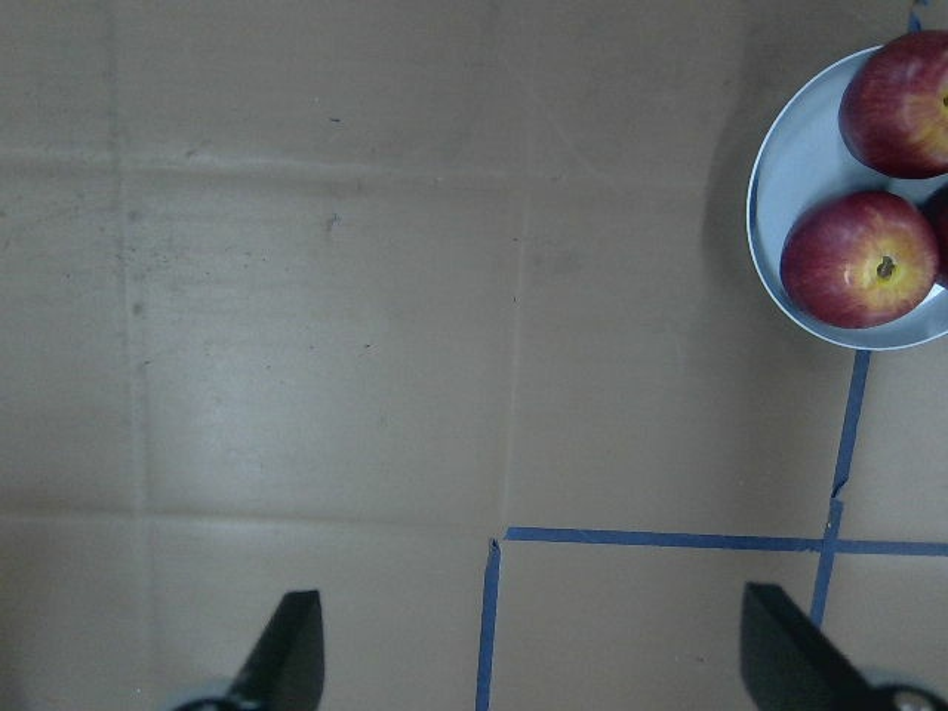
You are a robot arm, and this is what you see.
### Distance the end effector must still advance to draw even with the dark apple near (861, 252)?
~223 mm.

### How far left or right of the fingertips is the dark apple near (861, 252)?
Right: 197 mm.

